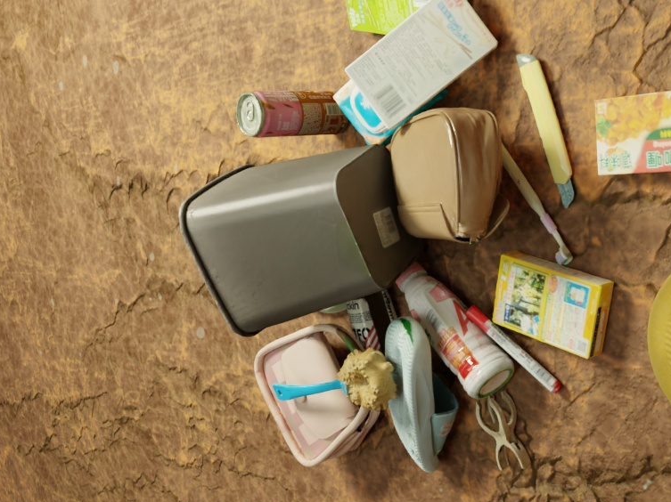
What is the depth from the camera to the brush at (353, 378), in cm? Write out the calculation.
Opposite edges: (272, 383), (396, 396)
Physical span across the line of sight ≈ 16.6 cm
Apparent span = √((396 - 272)² + (396 - 383)²) = 125 px
Focal length ≈ 820 px
Distance = focal length · physical span / apparent span = 820 · 16.6 / 125 = 108.9 cm
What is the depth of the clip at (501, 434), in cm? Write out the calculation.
Opposite edges: (497, 393), (522, 469)
Physical span across the line of sight ≈ 10.2 cm
Apparent span = √((522 - 497)² + (469 - 393)²) = 80 px
Distance = focal length · physical span / apparent span = 820 · 10.2 / 80 = 104.5 cm
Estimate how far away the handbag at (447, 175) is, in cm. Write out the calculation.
Opposite edges: (447, 107), (447, 241)
Physical span across the line of sight ≈ 15.2 cm
Apparent span = 241 - 107 = 134 px
Distance = focal length · physical span / apparent span = 820 · 15.2 / 134 = 93.0 cm
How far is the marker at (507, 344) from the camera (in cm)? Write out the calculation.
Opposite edges: (466, 308), (559, 390)
Physical span across the line of sight ≈ 14.8 cm
Apparent span = √((559 - 466)² + (390 - 308)²) = 124 px
Distance = focal length · physical span / apparent span = 820 · 14.8 / 124 = 97.9 cm
